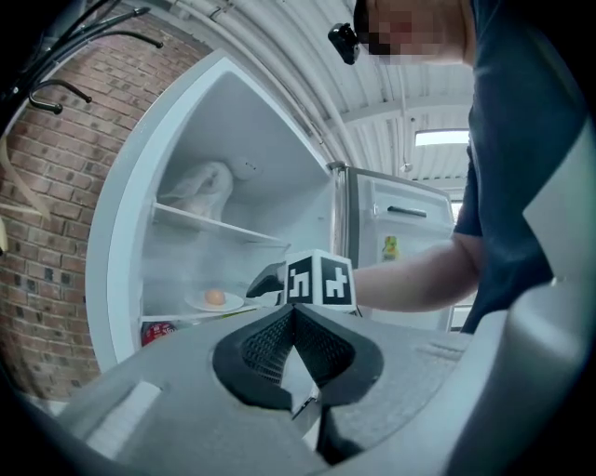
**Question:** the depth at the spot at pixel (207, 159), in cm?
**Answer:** 34.1

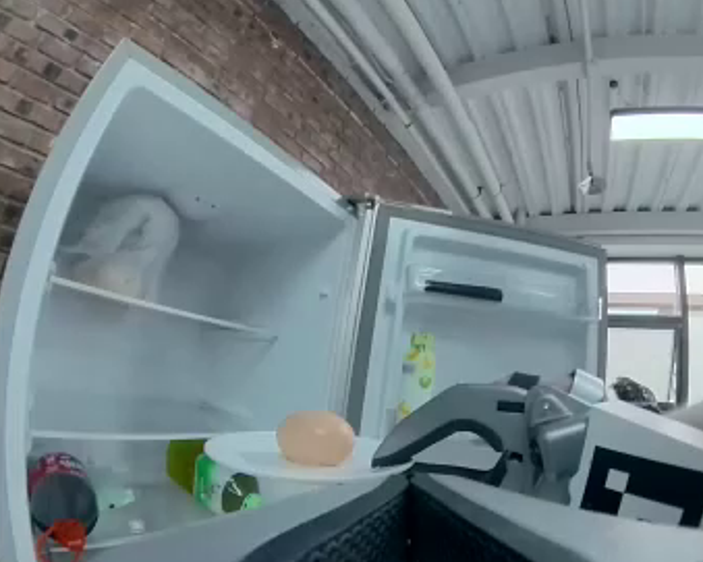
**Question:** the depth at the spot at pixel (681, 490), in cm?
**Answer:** 6.0

